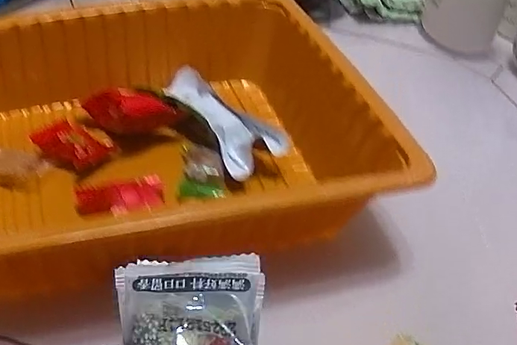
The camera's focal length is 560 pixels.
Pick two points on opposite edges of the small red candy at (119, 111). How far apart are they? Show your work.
Physical size ≈ 6.3 cm
Opposite edges: (86, 111), (178, 111)
Size in the image = 178 - 86 = 92 px
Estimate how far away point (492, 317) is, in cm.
29.6
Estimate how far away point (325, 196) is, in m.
0.256
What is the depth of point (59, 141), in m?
0.339
